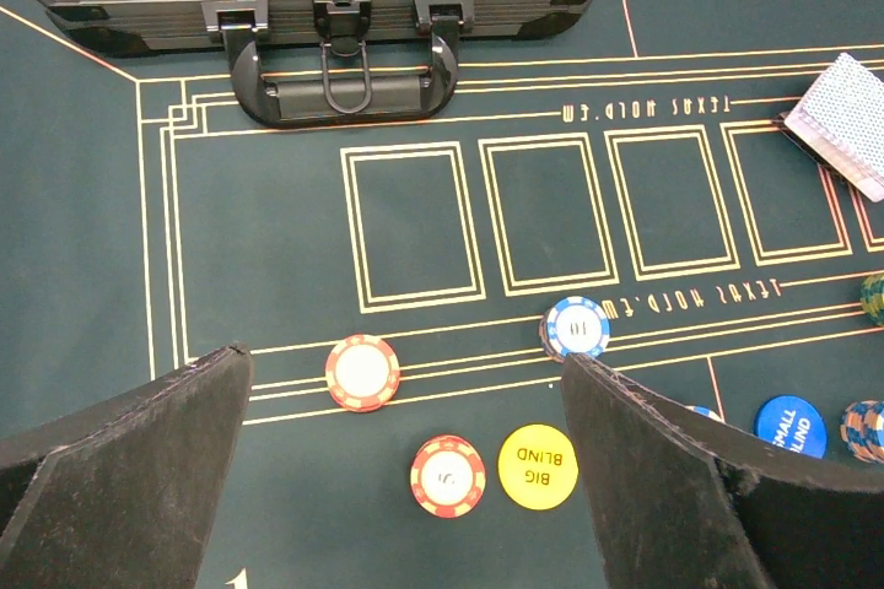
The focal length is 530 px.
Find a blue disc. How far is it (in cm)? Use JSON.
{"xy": [791, 428], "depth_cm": 34.0}
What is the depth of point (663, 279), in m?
0.354
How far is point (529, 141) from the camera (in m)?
0.360
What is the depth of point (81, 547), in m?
0.078
